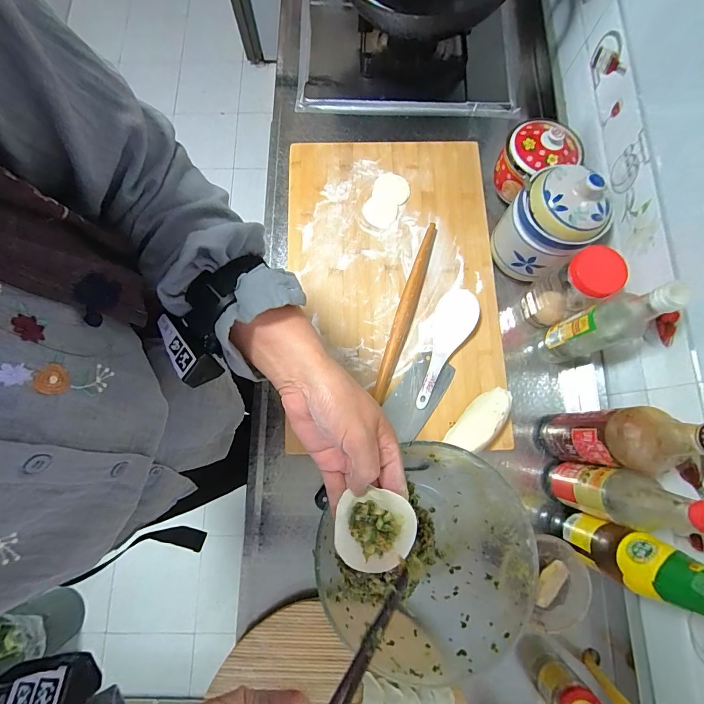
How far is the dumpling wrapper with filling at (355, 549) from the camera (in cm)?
27.1
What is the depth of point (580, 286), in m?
0.516
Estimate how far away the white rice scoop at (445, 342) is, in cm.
57.2
